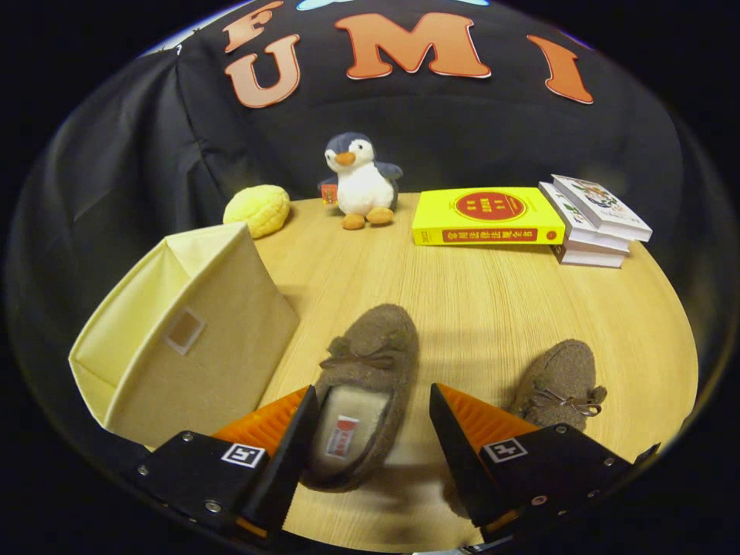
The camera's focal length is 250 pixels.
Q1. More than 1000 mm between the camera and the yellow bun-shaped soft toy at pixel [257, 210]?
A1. No.

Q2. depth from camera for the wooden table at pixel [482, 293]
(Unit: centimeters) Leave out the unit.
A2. 33.0

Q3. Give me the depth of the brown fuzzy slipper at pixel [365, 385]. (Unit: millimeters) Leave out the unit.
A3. 184

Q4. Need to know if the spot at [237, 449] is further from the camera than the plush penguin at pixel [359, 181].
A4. No.

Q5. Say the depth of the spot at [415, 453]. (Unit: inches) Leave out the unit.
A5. 7.4

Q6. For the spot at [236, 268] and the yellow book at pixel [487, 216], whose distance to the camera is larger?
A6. yellow book at pixel [487, 216]

